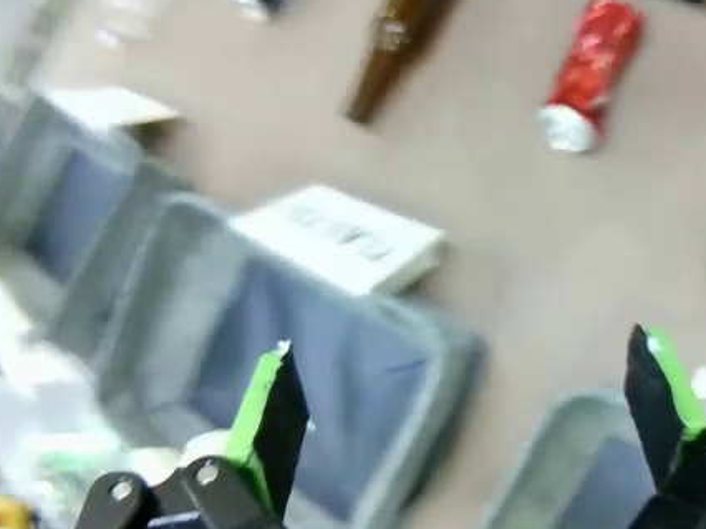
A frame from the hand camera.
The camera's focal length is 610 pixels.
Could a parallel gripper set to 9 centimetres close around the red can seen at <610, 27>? yes
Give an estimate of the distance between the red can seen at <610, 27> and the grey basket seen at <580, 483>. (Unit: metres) ~0.35 metres
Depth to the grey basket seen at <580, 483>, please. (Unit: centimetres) ~40 centimetres
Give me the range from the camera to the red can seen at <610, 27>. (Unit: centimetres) ~46 centimetres
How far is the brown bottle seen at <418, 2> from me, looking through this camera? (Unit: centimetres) ~53 centimetres
